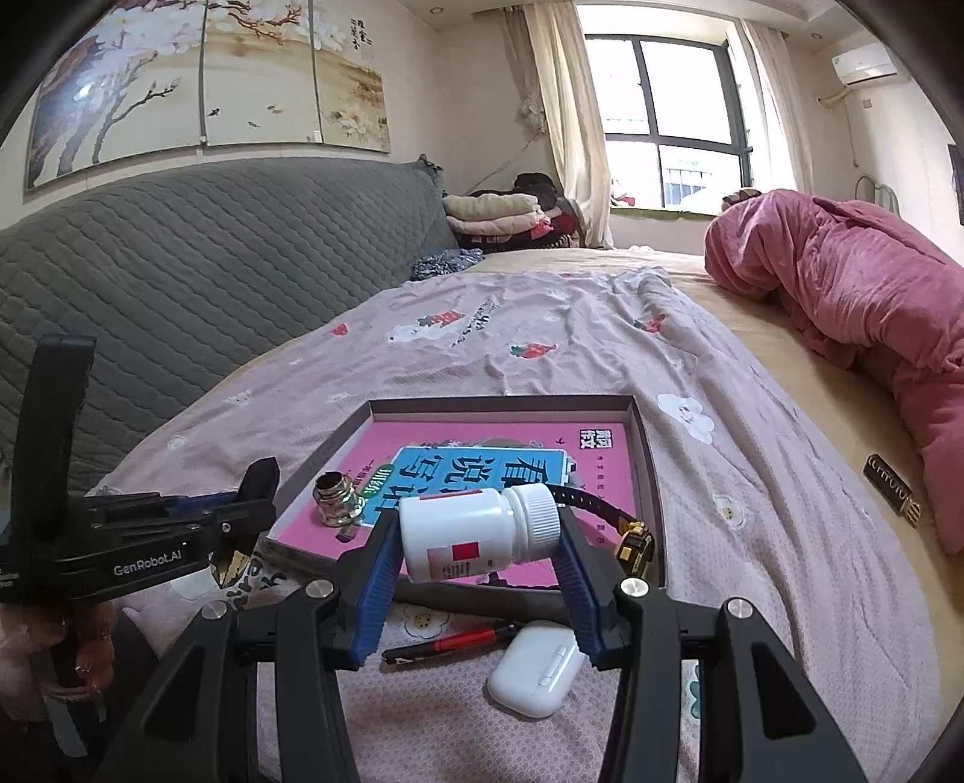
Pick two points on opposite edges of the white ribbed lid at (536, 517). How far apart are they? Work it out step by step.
Real span ≈ 2.3 cm
Opposite edges: (528, 484), (547, 557)
Span in the image = √((547 - 528)² + (557 - 484)²) = 75 px
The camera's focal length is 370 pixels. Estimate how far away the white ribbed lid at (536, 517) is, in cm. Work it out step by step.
Depth = focal length · real span / span in the image = 370 · 2.3 / 75 = 11.3 cm
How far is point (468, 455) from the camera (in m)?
0.35
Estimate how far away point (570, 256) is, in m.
1.47
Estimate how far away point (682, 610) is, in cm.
6.9
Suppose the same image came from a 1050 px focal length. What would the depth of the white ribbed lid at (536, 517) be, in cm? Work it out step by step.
Depth = focal length · real span / span in the image = 1050 · 2.3 / 75 = 32.2 cm
